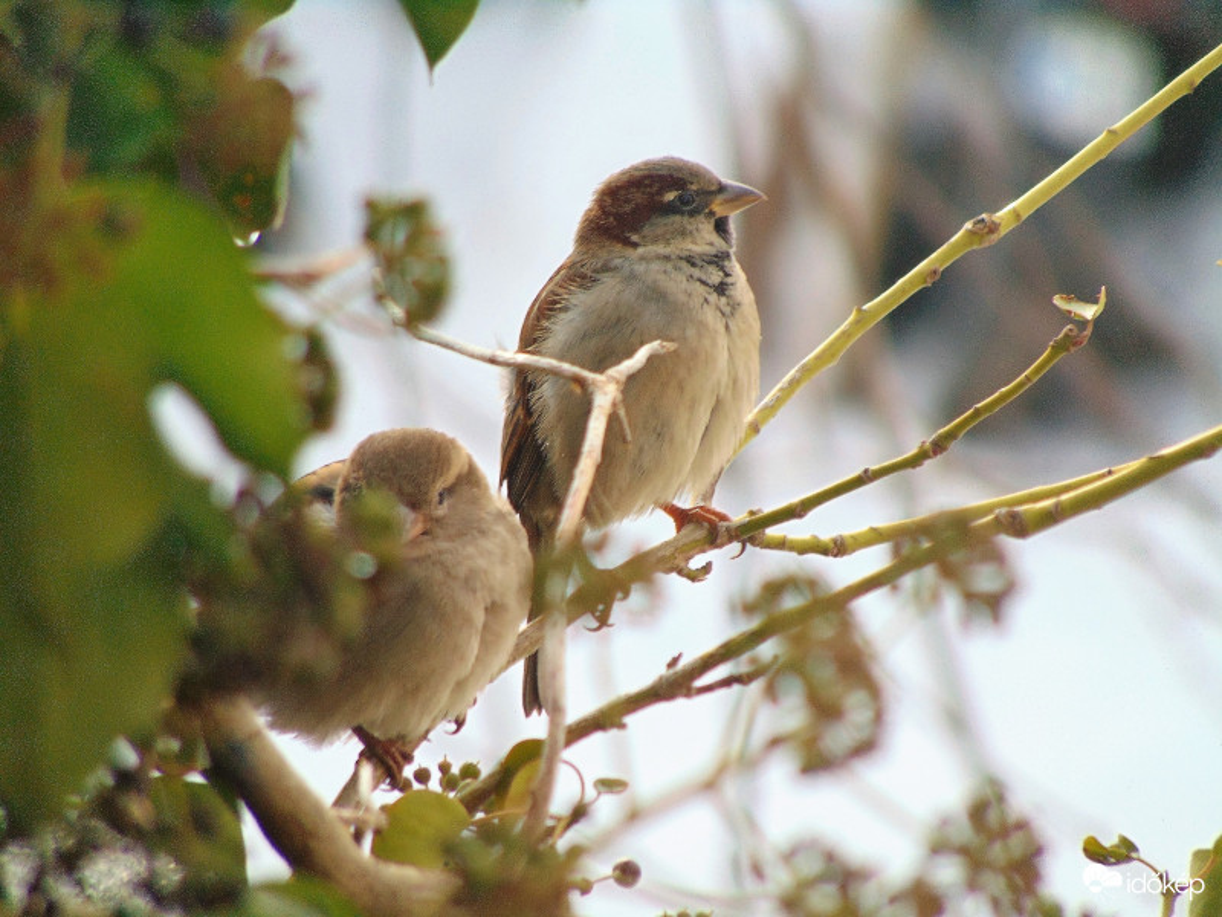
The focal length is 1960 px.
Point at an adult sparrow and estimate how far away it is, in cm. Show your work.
Location: (630, 309)
Opposite edges: (529, 712), (694, 162)
Apparent size = √((694 - 529)² + (712 - 162)²) = 574 px
Physical size ≈ 12.7 cm
Distance = focal length × physical size / apparent size = 1960 × 12.7 / 574 = 43.4 cm
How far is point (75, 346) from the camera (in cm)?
20.4
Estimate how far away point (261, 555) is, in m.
0.211
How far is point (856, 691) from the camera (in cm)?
24.0
